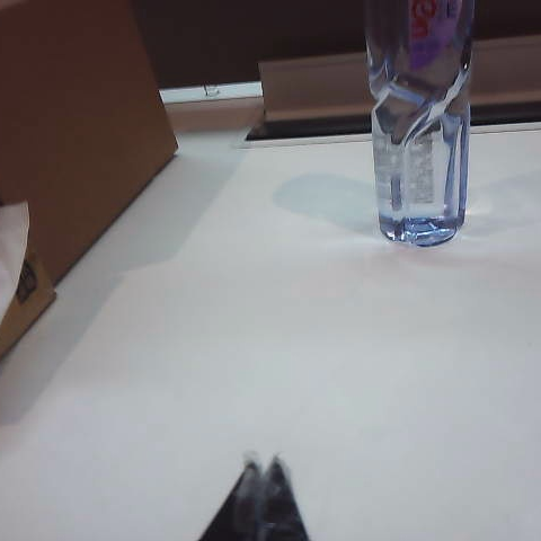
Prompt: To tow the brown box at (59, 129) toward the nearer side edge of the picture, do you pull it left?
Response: Yes.

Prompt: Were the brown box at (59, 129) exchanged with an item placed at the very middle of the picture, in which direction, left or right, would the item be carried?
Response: Left.

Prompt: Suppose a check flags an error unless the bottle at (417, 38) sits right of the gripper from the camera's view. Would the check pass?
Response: Yes.

